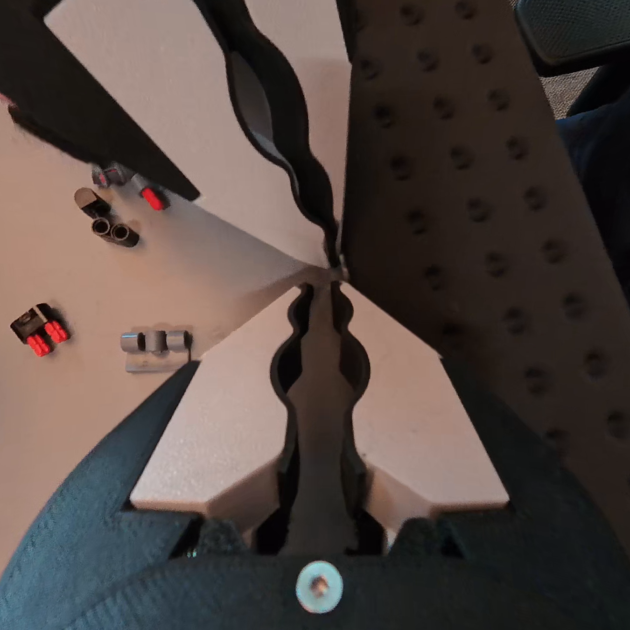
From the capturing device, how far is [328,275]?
0.512 ft

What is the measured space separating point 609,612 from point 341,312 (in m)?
0.088

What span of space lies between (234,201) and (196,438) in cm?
6.1

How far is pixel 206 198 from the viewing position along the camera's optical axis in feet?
0.317

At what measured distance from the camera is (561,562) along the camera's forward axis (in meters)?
0.053

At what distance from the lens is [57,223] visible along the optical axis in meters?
0.160

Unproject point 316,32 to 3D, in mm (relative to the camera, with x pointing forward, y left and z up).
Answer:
(96, 0, 70)

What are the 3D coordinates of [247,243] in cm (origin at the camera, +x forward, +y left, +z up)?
(15.9, 2.8, 3.0)

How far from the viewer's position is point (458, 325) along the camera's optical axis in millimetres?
132

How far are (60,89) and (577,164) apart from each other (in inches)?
13.27

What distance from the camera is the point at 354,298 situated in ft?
0.391

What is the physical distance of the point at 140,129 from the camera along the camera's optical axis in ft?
0.265

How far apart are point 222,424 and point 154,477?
15mm

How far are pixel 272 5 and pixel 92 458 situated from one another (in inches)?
4.06

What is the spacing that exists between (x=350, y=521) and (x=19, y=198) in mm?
187

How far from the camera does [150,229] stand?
0.160 metres

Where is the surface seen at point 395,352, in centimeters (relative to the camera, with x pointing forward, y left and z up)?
(9.6, -2.1, -1.0)

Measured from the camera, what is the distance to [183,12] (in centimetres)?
7.6
